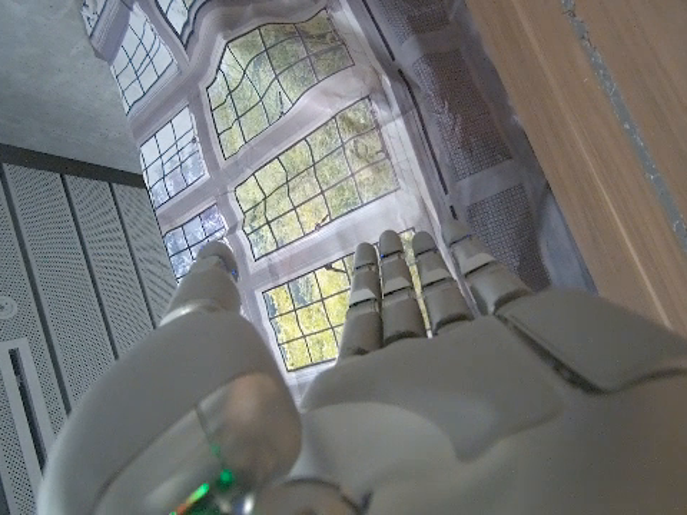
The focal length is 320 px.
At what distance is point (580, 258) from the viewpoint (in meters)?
0.510

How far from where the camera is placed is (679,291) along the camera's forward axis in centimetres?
28.9

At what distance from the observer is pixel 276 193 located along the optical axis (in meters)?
0.651

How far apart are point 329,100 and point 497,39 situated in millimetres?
276

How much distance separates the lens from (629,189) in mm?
304

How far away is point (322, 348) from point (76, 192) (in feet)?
4.663

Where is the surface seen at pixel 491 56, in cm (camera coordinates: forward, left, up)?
(54.0, -25.1, 31.2)

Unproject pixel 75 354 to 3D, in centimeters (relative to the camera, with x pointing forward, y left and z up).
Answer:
(118.3, 98.1, -32.6)

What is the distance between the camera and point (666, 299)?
315mm

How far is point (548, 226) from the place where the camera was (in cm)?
52.4

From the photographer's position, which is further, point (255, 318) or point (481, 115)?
point (255, 318)

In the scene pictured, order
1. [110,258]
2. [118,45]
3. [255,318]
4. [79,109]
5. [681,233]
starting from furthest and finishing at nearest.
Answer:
[110,258], [79,109], [118,45], [255,318], [681,233]

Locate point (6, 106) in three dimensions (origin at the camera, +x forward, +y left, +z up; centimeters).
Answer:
(111.8, 113.8, 46.8)

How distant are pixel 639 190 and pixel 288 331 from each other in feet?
1.857

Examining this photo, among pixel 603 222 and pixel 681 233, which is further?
pixel 603 222

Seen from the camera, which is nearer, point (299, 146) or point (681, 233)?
point (681, 233)

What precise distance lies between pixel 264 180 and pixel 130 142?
1.235 meters

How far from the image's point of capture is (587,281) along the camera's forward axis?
51.0 cm

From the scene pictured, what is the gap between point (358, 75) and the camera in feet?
1.851

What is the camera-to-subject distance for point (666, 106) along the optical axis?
22.2cm

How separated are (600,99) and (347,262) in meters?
0.398

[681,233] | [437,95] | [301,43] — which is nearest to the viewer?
[681,233]

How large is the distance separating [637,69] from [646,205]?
0.382ft
